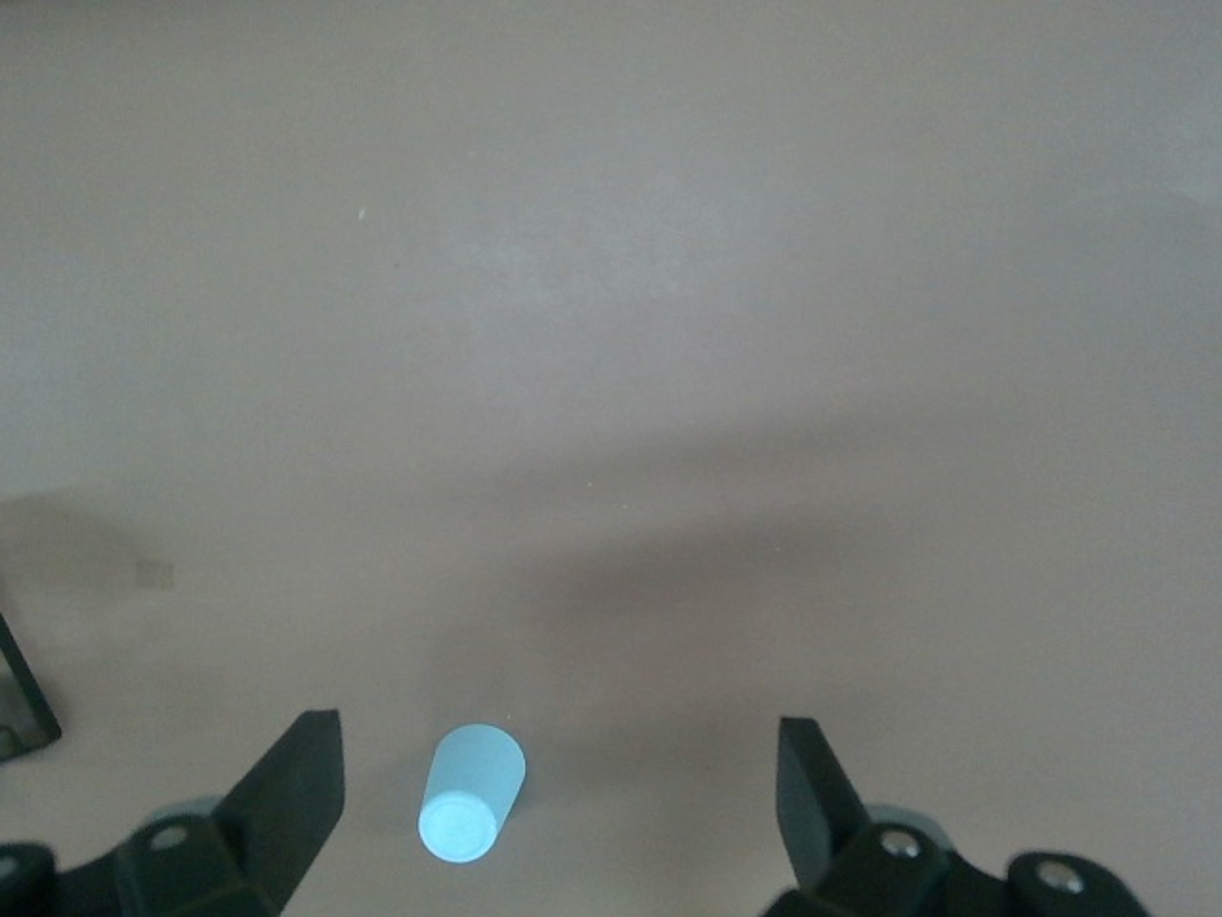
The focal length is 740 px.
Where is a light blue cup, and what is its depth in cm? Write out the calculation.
Location: (470, 795)
Opposite edges: (455, 862), (489, 724)
Size in the image = √((489 − 455)² + (862 − 724)²) = 142 px
Actual size ≈ 10.2 cm
Depth = focal length × actual size / size in the image = 740 × 10.2 / 142 = 53.2 cm
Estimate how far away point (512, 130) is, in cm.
52.7
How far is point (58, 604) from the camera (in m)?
0.59
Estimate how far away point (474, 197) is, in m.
0.53
